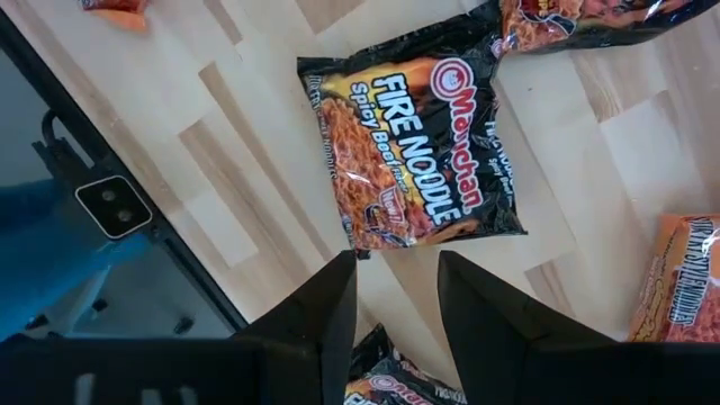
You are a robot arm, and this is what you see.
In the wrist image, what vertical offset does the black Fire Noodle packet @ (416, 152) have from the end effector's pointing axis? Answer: Up: 8mm
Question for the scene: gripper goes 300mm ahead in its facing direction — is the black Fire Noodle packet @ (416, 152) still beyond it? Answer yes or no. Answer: No
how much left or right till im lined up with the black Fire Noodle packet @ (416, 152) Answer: Right: 22mm
